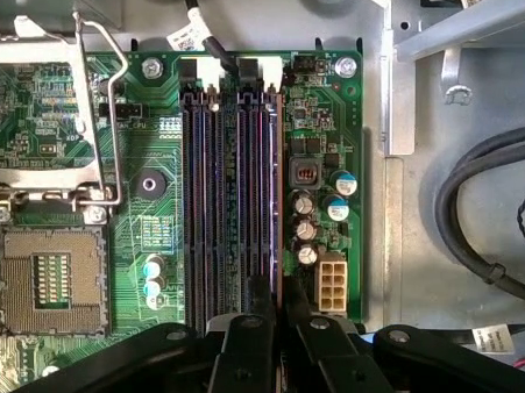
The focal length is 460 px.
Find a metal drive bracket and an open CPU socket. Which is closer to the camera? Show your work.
Metal drive bracket: at (523, 4), depth ≈ 9.7 cm
Open CPU socket: at (47, 276), depth ≈ 17.5 cm
Depths: 9.7 < 17.5
Closer to the camera: metal drive bracket
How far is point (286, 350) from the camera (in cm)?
12.2
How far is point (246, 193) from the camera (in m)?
0.168
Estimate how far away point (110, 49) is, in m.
0.178
